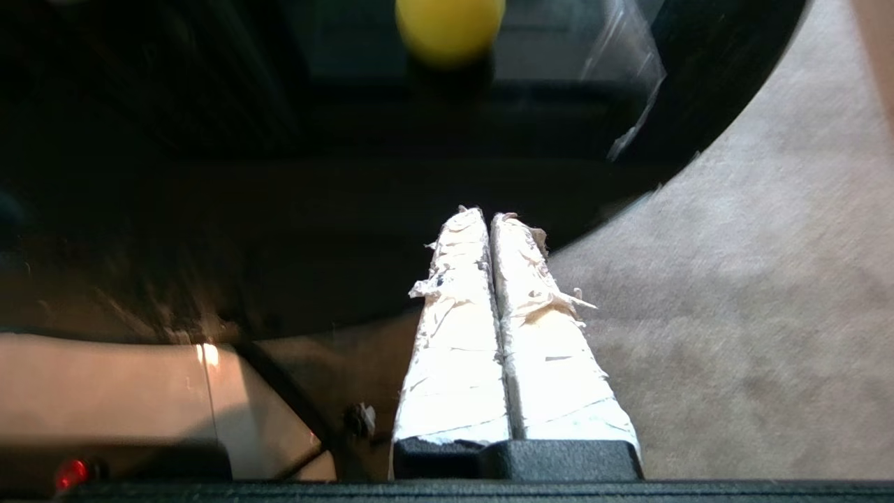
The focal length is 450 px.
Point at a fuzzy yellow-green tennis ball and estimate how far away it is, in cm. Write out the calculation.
Pixel: (448, 28)
Edges: (401, 34), (496, 34)
Apparent span = 496 - 401 = 95 px
Actual span: about 5.9 cm
Distance from the camera = focal length * actual span / apparent span = 450 * 5.9 / 95 = 27.9 cm
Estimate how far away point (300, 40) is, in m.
0.278
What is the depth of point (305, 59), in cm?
27.6
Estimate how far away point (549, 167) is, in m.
0.259
